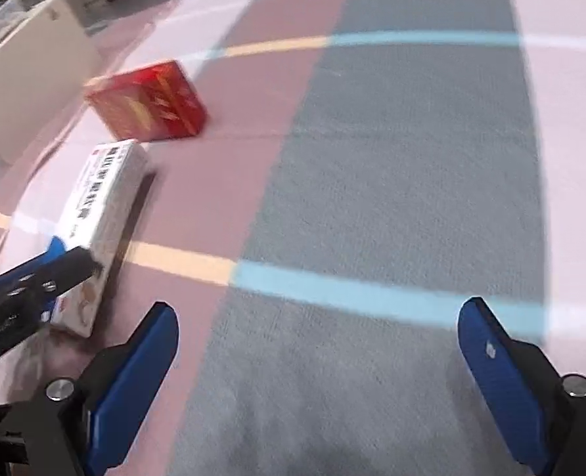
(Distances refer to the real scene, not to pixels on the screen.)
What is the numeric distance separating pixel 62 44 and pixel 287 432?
47.3 cm

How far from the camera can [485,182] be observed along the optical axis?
18.6 centimetres

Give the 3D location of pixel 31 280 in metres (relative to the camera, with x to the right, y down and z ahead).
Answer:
(-0.112, 0.021, 0.146)

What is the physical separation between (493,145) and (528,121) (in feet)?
0.097

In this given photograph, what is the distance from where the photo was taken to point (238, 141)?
265 millimetres

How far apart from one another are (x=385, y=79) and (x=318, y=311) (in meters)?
0.163

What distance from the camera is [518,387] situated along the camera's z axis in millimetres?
76

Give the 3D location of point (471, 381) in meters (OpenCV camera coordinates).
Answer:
(0.070, 0.059, 0.143)

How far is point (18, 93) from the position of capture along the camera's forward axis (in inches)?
14.52

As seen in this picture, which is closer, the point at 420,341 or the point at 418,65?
the point at 420,341

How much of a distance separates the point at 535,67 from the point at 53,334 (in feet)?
1.196

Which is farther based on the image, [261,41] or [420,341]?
[261,41]

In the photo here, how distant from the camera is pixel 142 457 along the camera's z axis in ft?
0.558

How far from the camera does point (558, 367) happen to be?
13.1cm

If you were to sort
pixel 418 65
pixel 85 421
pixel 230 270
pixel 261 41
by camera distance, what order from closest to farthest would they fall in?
pixel 85 421
pixel 230 270
pixel 418 65
pixel 261 41

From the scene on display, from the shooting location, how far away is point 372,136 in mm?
227

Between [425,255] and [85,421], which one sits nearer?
[85,421]

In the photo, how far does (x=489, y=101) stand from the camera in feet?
0.694

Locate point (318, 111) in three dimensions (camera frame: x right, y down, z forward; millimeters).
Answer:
(16, -82, 254)

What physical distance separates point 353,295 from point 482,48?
0.197m

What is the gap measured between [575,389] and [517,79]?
21.3cm

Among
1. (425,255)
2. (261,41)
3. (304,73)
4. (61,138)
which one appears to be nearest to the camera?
(425,255)

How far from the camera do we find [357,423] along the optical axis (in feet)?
0.494
